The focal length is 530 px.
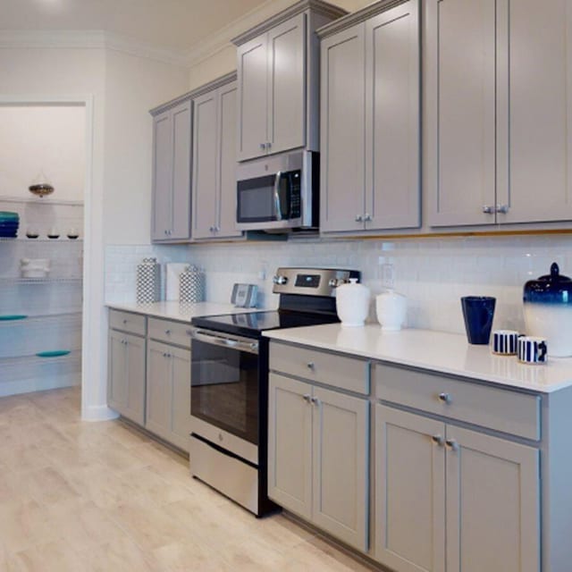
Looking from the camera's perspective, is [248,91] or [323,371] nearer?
[323,371]

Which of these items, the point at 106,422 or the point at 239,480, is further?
the point at 106,422

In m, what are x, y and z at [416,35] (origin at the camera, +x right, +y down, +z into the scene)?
(0.56, -1.06, 2.26)

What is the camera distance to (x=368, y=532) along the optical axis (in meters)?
2.03

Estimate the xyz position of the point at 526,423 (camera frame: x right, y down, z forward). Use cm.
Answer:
(69, 39, 153)

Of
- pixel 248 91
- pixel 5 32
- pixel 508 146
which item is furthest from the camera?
pixel 5 32

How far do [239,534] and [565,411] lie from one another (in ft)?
5.06

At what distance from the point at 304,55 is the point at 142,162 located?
205 centimetres

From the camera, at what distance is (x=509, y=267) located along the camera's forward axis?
2.28 meters

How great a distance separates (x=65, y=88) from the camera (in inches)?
161

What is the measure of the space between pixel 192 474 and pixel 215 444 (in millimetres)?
328

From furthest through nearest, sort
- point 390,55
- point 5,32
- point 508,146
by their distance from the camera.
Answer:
point 5,32 → point 390,55 → point 508,146

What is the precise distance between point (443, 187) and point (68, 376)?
440cm

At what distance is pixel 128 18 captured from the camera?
12.6 ft

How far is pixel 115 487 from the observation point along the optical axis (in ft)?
9.55

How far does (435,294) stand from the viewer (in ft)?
8.52

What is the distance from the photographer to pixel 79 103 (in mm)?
4117

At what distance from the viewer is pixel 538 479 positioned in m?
1.51

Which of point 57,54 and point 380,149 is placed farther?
point 57,54

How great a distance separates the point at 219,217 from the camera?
141 inches

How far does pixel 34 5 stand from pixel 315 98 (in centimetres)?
223

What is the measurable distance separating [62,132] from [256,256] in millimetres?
2724

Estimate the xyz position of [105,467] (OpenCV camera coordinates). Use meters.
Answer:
(-1.08, 1.09, 3.19)
